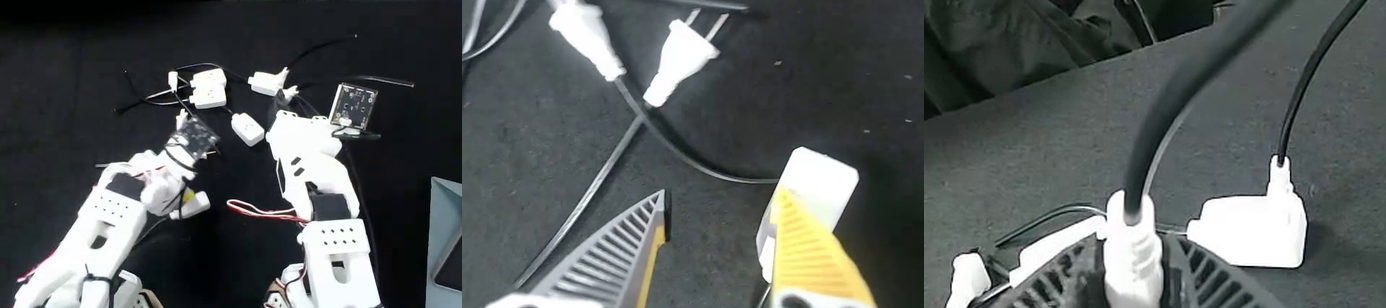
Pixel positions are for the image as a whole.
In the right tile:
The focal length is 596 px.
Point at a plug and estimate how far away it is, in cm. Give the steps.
Position in the image: (1135, 307)
Edges: (1104, 274), (1162, 274)
Apparent size = 1162 - 1104 = 58 px
Physical size ≈ 1.2 cm
Distance = focal length * physical size / apparent size = 596 * 1.2 / 58 = 12.3 cm
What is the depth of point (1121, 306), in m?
0.128
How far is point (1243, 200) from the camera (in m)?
0.279
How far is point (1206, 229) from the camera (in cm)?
28.4
